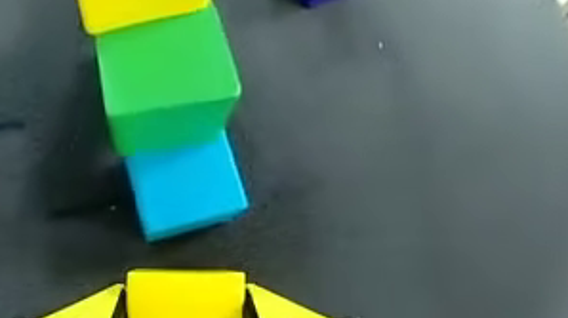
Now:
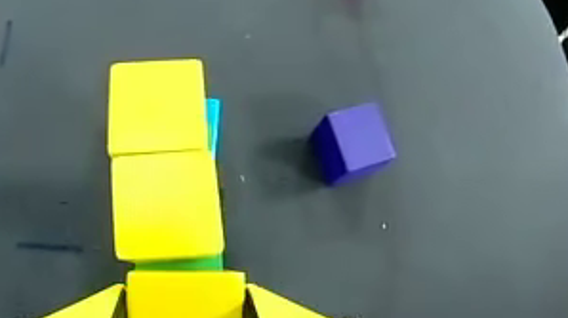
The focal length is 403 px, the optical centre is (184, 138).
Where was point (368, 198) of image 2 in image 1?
[353, 17]
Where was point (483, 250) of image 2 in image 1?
[488, 71]
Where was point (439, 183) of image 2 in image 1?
[422, 6]
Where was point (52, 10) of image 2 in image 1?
out of view
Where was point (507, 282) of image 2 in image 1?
[523, 106]
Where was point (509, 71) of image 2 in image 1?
out of view
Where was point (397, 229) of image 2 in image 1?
[395, 49]
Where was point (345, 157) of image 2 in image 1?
out of view
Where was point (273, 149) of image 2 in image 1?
out of view
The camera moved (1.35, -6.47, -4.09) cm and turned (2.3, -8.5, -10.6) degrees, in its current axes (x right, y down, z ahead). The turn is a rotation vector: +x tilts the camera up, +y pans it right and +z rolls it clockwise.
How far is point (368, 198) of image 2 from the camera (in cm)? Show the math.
Match in image 1: (353, 17)
Lens distortion: too large to triangulate
Depth by eye ≈ 20.1 cm
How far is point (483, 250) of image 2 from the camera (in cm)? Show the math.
Match in image 1: (488, 71)
Lens distortion: too large to triangulate
Depth by eye ≈ 18.8 cm
